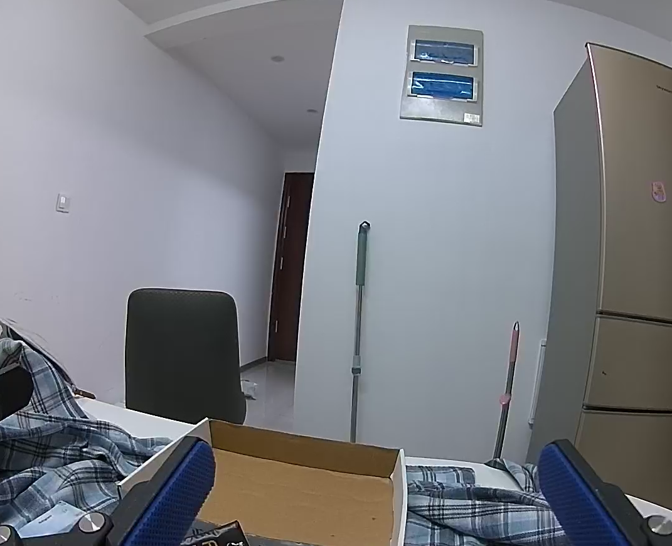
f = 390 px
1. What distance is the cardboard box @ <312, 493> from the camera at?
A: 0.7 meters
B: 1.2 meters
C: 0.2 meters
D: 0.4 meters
D: 0.4 meters
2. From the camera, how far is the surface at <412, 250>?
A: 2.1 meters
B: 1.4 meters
B: 1.4 meters
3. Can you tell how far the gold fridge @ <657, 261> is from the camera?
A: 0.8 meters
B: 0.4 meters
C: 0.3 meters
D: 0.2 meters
A: 0.8 meters
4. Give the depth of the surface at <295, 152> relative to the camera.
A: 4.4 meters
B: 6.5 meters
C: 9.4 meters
A: 4.4 meters
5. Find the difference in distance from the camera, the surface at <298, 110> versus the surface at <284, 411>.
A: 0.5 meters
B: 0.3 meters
A: 0.5 meters
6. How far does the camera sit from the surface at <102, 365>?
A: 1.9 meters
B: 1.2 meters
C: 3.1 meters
A: 1.9 meters
